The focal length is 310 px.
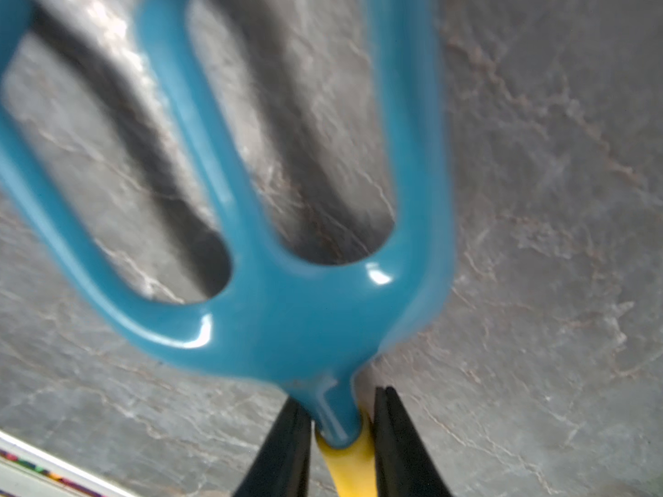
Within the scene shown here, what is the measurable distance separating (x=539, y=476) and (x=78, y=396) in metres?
0.19

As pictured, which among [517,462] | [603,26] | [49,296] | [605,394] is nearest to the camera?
[603,26]

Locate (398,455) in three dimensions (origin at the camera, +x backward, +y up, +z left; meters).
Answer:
(-0.072, -0.044, -0.015)

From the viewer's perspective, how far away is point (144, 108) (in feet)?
0.20

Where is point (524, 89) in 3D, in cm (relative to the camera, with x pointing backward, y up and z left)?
(-6.1, 3.1, -4.0)

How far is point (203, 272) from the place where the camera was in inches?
3.29

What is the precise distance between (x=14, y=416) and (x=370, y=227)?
145 millimetres

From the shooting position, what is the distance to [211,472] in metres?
0.14

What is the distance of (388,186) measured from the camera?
7.1cm

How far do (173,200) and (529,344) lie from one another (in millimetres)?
113

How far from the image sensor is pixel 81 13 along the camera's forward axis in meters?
0.05

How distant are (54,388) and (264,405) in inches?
2.79

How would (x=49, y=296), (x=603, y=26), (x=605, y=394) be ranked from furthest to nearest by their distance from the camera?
(x=605, y=394), (x=49, y=296), (x=603, y=26)

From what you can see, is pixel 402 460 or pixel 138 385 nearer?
pixel 402 460

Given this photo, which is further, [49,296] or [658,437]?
[658,437]

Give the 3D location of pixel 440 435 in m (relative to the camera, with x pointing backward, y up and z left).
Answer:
(-0.125, -0.069, -0.044)

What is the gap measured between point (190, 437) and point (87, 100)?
0.12 metres

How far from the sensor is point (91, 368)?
0.10 meters

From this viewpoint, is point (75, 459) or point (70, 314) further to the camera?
point (75, 459)

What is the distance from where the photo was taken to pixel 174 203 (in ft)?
0.24

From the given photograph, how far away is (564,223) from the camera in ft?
0.25

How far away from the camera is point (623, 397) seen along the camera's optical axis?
0.376ft

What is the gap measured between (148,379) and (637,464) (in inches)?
8.24
